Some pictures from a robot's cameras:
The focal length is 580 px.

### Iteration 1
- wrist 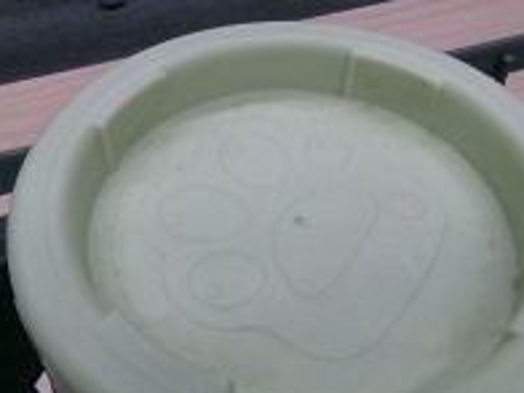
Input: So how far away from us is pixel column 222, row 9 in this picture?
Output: Around 1514 millimetres.
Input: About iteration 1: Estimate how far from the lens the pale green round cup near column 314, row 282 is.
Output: Around 77 millimetres.
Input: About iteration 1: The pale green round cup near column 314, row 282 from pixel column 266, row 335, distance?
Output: Around 10 millimetres.

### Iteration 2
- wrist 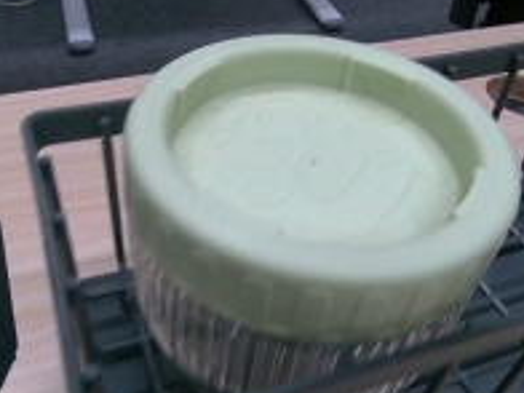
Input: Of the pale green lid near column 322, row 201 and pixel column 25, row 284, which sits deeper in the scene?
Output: Pixel column 25, row 284.

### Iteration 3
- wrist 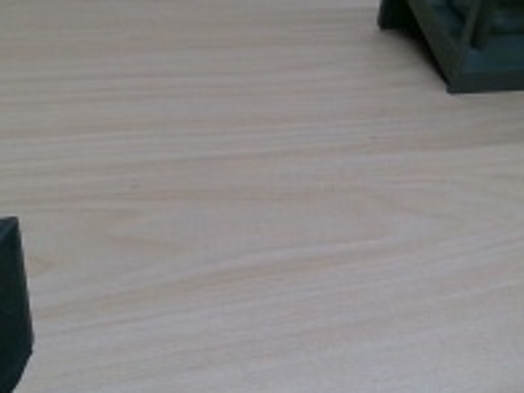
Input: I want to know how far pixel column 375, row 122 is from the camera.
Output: Around 275 millimetres.
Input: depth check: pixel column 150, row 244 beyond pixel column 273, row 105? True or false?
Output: False.
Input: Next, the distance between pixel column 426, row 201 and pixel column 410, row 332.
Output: Around 69 millimetres.
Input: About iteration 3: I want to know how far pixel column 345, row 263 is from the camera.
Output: Around 194 millimetres.
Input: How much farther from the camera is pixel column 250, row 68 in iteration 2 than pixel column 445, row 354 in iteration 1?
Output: 70 millimetres.
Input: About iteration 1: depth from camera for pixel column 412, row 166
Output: Around 91 millimetres.
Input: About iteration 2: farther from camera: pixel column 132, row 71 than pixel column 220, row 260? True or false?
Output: True.
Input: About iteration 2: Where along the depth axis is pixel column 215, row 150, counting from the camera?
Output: Around 125 millimetres.
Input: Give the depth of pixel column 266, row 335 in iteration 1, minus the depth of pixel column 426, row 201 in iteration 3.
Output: -156 millimetres.
